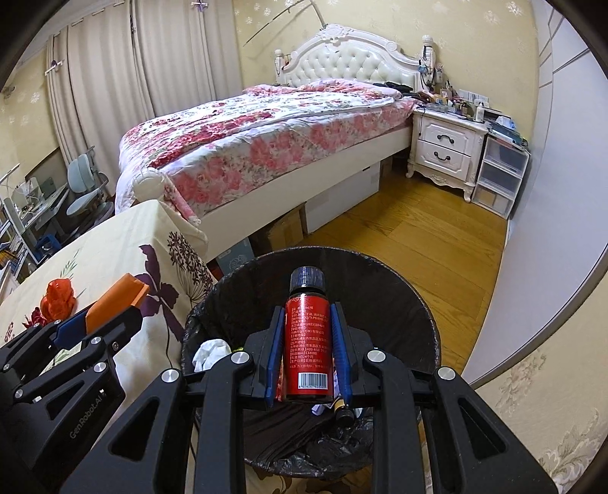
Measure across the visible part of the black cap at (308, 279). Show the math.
True size ≈ 1.8 cm
Edge pixels: (291, 279), (324, 280)
Size in the image = √((324 - 291)² + (280 - 279)²) = 33 px
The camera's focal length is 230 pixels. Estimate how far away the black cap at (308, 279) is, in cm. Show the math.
Depth = focal length × true size / size in the image = 230 × 1.8 / 33 = 12.5 cm
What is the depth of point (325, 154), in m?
0.948
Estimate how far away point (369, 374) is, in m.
0.071
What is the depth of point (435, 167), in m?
1.394
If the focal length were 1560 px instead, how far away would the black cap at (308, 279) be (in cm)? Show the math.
Depth = focal length × true size / size in the image = 1560 × 1.8 / 33 = 85.1 cm
